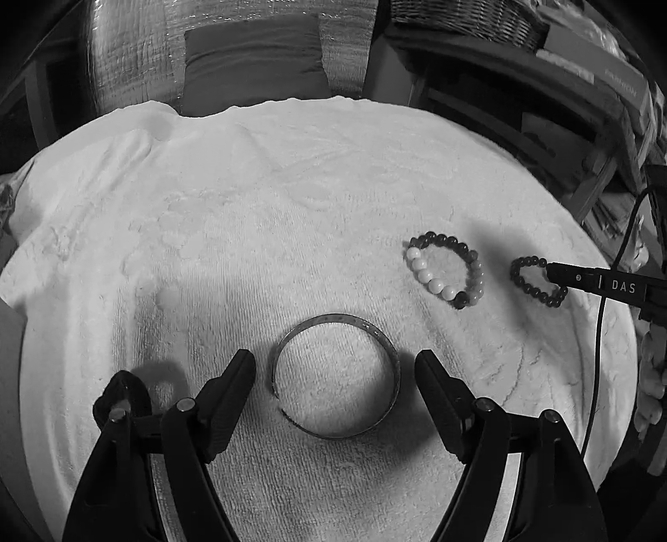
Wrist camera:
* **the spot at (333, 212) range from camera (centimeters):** 18.5
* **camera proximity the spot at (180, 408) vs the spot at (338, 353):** spot at (180, 408)
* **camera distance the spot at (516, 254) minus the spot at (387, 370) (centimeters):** 7.0
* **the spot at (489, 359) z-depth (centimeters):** 12.8
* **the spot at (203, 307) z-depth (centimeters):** 13.3
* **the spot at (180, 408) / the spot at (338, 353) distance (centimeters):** 8.0
